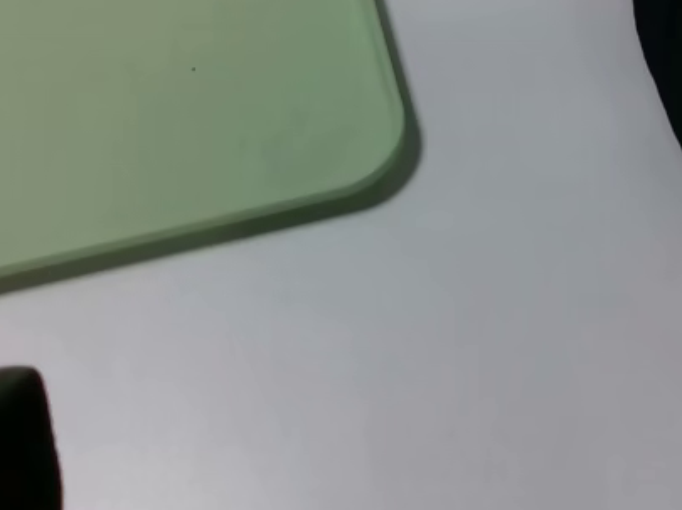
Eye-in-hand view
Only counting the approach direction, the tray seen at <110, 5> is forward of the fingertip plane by thirty-three centimetres.
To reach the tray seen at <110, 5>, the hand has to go left.
